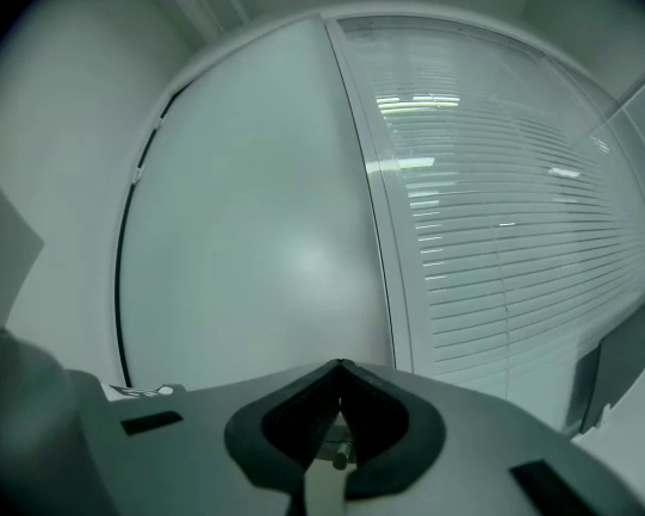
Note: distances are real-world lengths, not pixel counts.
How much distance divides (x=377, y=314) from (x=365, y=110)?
401mm

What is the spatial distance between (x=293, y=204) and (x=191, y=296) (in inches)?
12.15

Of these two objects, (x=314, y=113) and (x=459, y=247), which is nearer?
(x=459, y=247)

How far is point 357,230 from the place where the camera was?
0.29 metres

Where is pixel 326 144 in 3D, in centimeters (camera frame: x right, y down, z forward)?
(0.3, -22.8, 33.3)

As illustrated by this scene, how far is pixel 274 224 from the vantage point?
1.086 feet

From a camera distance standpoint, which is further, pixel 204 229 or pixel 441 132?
pixel 204 229

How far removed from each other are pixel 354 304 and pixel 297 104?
0.48 metres

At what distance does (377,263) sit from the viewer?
0.889 ft

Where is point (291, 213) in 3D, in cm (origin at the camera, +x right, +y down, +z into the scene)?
(-5.7, -8.0, 32.5)

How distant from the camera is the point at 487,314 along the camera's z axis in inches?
8.17

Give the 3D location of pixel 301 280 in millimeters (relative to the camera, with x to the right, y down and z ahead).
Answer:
(-36, 38, 300)

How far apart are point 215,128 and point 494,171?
0.72 meters

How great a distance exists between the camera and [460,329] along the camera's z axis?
0.21 metres

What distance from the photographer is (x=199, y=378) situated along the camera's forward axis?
33.1 centimetres

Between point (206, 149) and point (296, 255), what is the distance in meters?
0.44

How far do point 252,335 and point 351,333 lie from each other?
7.20 inches

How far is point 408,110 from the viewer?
29.3cm

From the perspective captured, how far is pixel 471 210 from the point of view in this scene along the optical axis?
0.24 m

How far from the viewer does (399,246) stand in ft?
0.84

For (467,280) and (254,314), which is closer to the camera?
(467,280)
